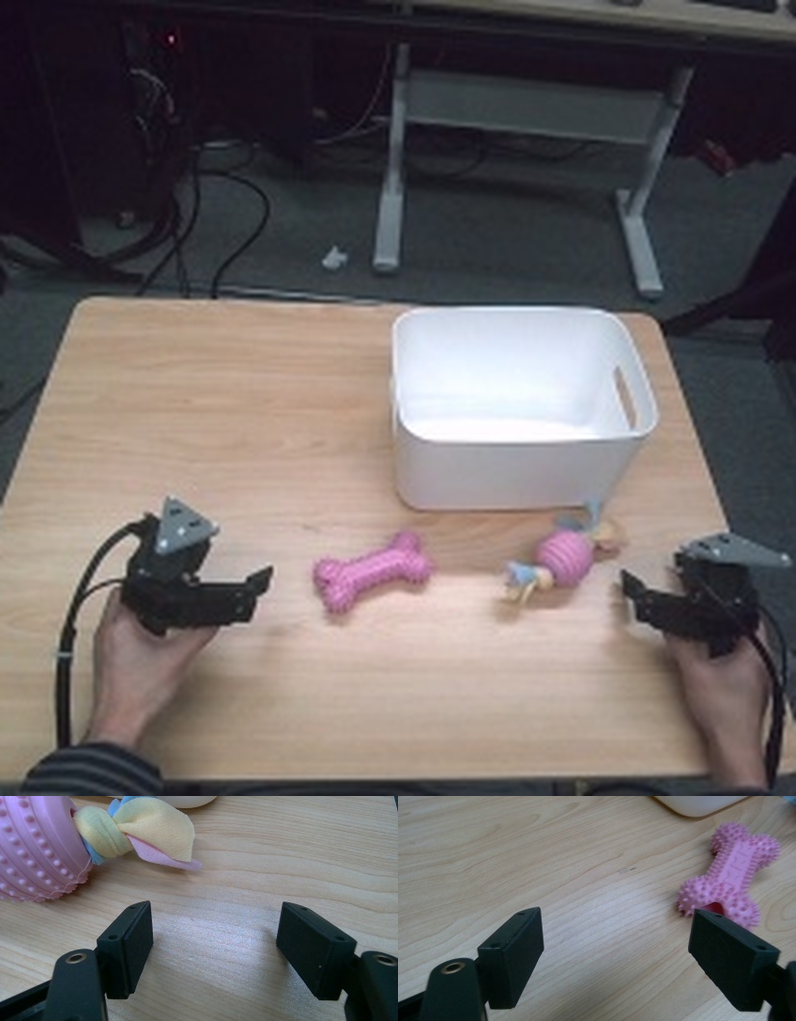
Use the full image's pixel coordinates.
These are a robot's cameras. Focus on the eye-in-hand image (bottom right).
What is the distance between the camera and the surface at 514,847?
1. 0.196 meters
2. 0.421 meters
1
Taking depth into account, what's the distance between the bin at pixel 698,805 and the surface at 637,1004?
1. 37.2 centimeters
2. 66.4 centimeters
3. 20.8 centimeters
3
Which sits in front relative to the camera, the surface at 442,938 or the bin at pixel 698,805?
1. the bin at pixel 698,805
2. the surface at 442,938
2
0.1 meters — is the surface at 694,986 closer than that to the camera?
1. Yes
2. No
2
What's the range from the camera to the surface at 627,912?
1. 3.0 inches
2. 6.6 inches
2
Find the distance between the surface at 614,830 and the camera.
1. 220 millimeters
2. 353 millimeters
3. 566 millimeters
1
